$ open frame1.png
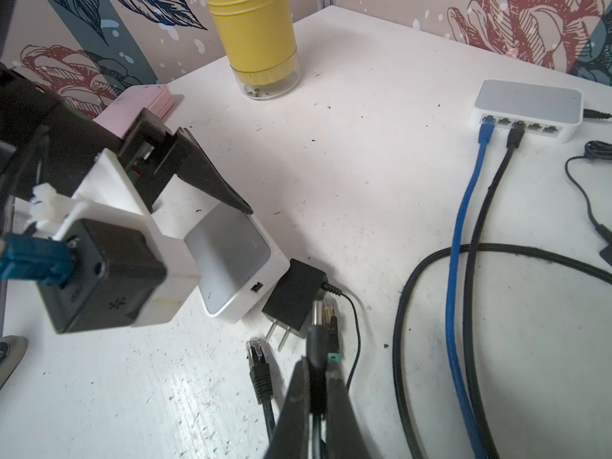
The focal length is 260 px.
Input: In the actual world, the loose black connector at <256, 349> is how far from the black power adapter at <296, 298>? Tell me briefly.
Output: Just about 1.9 inches.
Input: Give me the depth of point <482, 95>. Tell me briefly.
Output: 11.8 inches.
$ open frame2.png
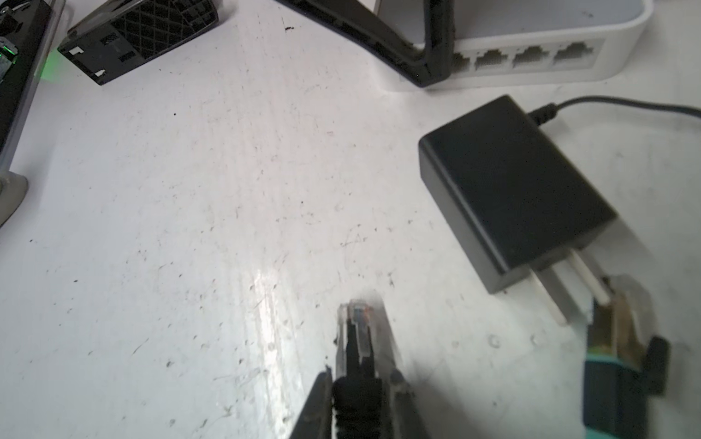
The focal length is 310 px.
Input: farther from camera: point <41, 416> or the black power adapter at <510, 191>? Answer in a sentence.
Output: It would be point <41, 416>.
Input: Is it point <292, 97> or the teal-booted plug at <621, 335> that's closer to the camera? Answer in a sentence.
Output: The teal-booted plug at <621, 335> is the nearer one.
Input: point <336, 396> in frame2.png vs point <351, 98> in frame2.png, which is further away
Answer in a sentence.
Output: Point <351, 98> in frame2.png is the farther one.
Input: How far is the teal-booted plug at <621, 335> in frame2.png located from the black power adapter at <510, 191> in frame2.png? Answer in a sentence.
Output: The distance is about 1.7 inches.
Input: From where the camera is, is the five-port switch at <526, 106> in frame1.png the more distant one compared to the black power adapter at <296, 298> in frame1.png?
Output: Yes.
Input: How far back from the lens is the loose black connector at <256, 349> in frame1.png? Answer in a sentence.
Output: Its depth is about 8.1 inches.
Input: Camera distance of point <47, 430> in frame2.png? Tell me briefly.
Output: Roughly 5.2 inches from the viewpoint.
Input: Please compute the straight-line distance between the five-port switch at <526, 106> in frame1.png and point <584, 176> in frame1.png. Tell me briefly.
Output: Approximately 3.6 inches.
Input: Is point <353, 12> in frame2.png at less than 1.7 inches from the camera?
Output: No.
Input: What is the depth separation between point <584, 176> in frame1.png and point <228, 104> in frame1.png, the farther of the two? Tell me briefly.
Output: Approximately 7.7 inches.
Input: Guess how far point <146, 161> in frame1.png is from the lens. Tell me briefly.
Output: Close to 6.5 inches.
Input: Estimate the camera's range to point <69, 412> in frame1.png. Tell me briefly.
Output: 8.5 inches.
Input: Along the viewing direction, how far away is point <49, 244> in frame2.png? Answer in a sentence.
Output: The camera is 6.9 inches from point <49, 244> in frame2.png.
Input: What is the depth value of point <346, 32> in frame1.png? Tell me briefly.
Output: Around 20.3 inches.
